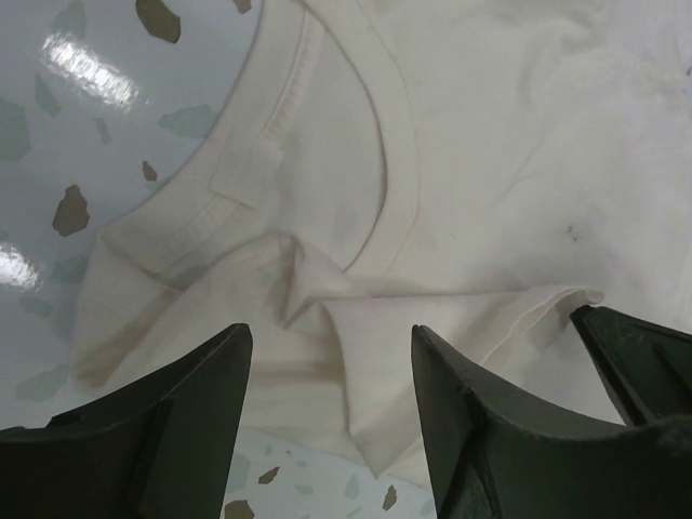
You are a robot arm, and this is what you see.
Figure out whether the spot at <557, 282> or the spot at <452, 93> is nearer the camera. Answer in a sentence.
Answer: Of the spot at <557, 282> and the spot at <452, 93>, the one nearer the lens is the spot at <452, 93>.
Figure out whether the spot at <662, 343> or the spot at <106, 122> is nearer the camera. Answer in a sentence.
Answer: Of the spot at <662, 343> and the spot at <106, 122>, the one nearer the lens is the spot at <106, 122>.
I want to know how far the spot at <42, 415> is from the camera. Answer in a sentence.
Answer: The image puts the spot at <42, 415> at a depth of 180 mm.
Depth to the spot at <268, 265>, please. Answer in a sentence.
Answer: Relative to the camera, the spot at <268, 265> sits at a depth of 214 mm.
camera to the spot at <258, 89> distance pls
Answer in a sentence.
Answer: As far as I can tell, the spot at <258, 89> is 192 mm from the camera.
